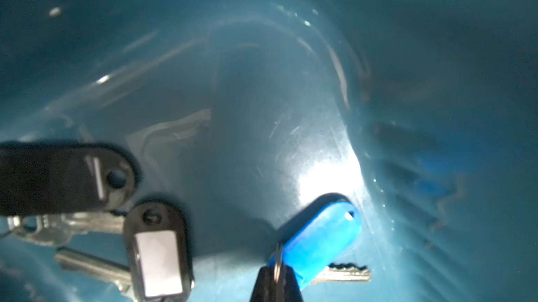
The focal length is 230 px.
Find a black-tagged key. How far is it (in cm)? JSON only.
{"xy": [23, 179], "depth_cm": 7.4}
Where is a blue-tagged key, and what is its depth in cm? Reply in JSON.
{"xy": [317, 245], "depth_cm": 9.8}
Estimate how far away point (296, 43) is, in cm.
7.3
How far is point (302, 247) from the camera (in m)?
0.099
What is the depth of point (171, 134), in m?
0.081
